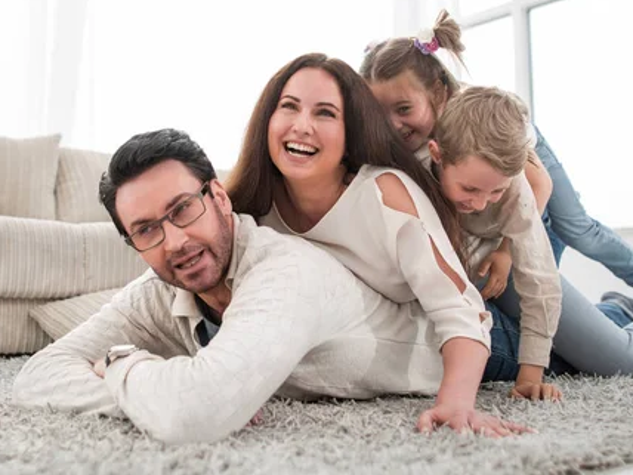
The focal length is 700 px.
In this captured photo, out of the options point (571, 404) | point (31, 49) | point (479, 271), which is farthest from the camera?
point (31, 49)

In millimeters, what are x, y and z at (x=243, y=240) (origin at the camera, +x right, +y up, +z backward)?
(-130, -5, -1253)

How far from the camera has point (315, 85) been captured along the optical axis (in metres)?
1.41

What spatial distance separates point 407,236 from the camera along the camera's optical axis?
50.1 inches

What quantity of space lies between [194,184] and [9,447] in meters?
0.50

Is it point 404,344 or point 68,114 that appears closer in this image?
point 404,344

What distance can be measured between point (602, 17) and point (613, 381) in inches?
140

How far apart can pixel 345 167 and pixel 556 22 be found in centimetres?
382

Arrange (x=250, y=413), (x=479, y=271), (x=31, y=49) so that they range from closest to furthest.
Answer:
(x=250, y=413)
(x=479, y=271)
(x=31, y=49)

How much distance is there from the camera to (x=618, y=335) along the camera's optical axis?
5.47 feet

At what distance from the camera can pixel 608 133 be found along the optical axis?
4400 mm

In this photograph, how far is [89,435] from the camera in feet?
3.39

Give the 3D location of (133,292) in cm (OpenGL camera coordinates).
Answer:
(-36, -11, -141)

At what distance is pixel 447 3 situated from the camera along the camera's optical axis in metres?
5.19

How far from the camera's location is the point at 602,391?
4.67 feet

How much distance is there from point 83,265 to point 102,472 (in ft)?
6.04

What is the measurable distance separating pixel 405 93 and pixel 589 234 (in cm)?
80

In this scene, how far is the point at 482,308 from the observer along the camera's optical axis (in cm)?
131

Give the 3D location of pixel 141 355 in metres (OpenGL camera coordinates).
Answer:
(-0.28, -0.19, -1.12)

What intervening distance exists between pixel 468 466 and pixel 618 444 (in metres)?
0.27

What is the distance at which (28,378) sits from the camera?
1.30 m

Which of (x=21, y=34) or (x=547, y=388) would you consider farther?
(x=21, y=34)

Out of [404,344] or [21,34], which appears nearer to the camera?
[404,344]
